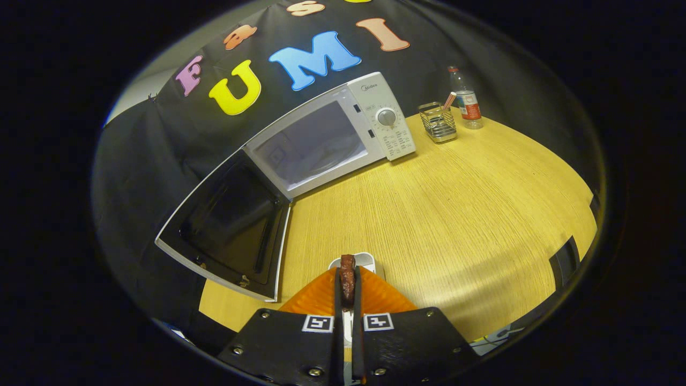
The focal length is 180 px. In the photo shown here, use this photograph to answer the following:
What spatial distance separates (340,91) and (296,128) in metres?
0.140

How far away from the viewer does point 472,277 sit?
0.154 metres

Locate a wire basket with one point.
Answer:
(438, 122)

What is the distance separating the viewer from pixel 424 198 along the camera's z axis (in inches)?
11.68

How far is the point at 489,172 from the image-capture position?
252 millimetres

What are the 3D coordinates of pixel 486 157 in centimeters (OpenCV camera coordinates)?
(29.8, -10.5, 27.9)

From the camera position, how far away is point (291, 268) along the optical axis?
0.322 m

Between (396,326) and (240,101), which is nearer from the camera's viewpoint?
(396,326)

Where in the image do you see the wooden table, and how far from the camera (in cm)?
(455,214), 23.8 cm

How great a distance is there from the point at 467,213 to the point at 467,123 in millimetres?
332

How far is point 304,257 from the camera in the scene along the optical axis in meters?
0.331

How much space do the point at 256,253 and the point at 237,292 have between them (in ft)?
0.720

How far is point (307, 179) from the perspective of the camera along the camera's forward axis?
0.478 meters

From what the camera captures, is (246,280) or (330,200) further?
(330,200)

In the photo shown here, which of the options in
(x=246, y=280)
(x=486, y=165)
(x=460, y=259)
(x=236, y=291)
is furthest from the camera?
(x=236, y=291)

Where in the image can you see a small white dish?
(364, 260)

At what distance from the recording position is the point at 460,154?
0.331 metres

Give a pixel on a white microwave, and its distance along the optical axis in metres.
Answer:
[343, 134], 0.384 metres

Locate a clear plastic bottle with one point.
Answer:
[466, 99]

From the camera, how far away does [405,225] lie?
0.274 metres

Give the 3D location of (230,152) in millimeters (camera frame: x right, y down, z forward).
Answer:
(-633, -293, 763)

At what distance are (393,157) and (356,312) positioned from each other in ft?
1.279
